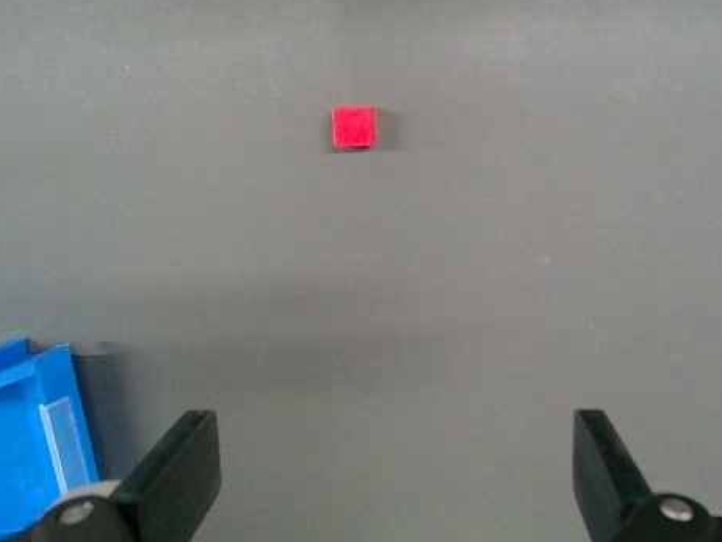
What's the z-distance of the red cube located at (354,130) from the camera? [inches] 23 inches
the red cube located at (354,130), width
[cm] 4 centimeters
